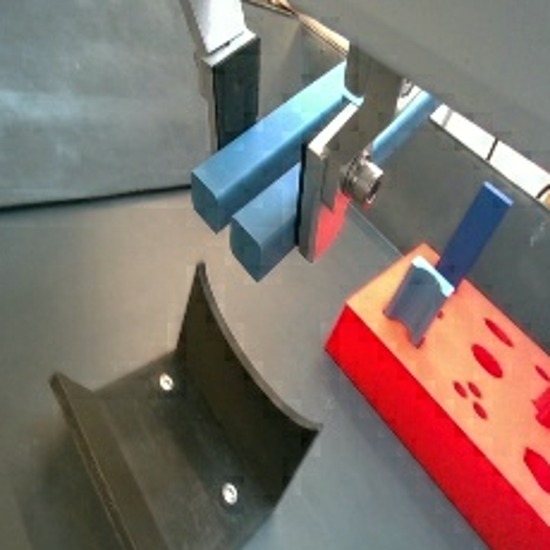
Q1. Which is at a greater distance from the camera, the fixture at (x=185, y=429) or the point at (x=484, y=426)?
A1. the point at (x=484, y=426)

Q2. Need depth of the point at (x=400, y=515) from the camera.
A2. 30.4 cm

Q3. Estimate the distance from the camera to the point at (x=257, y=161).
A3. 13.8 cm

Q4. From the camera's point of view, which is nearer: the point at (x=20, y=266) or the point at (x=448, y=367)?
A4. the point at (x=20, y=266)

